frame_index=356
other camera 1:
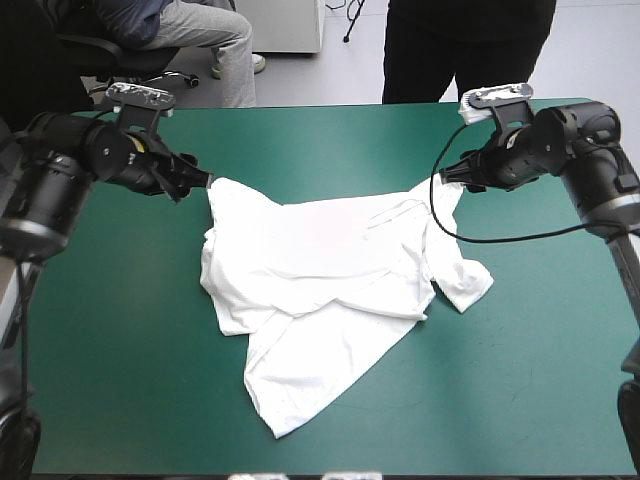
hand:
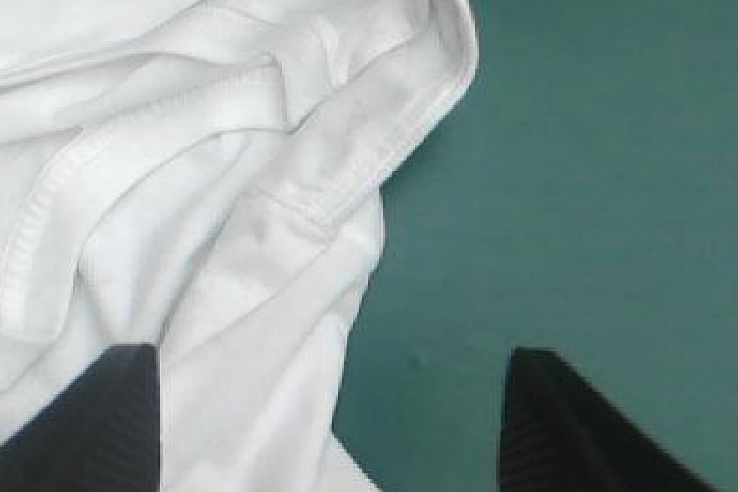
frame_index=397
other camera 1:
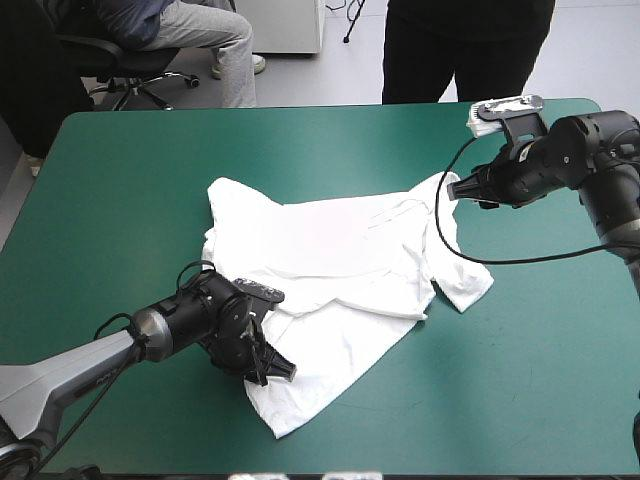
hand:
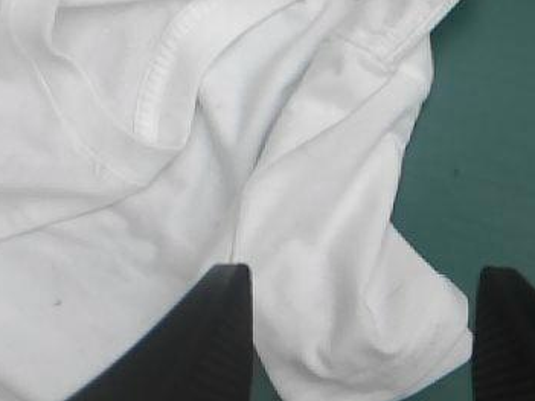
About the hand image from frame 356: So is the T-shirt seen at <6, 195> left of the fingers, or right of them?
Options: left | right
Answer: left
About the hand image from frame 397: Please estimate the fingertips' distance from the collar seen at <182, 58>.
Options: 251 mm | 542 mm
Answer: 251 mm
